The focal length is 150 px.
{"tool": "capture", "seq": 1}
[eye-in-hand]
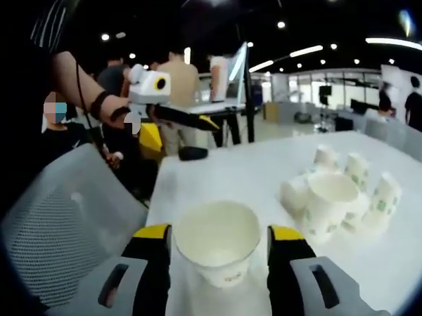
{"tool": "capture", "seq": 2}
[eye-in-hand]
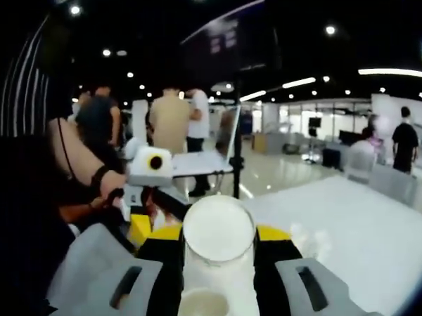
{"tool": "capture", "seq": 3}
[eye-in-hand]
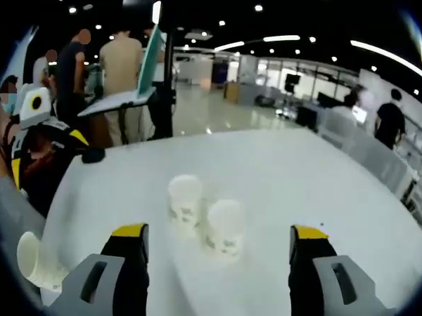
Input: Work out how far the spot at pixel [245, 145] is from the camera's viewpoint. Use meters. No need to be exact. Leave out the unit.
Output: 0.52
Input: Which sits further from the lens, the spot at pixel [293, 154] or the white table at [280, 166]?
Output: spot at pixel [293, 154]
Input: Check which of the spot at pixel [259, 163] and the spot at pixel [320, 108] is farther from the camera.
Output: spot at pixel [320, 108]
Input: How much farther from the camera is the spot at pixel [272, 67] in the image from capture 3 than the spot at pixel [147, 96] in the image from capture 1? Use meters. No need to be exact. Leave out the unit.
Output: 4.28
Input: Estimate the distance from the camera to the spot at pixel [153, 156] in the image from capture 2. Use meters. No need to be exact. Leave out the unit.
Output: 0.23
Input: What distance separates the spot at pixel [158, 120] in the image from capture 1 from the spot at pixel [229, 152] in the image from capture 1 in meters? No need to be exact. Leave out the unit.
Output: 0.27
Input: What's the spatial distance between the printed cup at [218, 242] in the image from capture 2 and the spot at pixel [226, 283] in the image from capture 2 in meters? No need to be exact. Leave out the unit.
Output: 0.27
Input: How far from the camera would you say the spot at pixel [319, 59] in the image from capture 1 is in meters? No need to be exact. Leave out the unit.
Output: 3.20
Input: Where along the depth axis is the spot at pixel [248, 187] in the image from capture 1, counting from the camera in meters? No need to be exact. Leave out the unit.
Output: 0.30
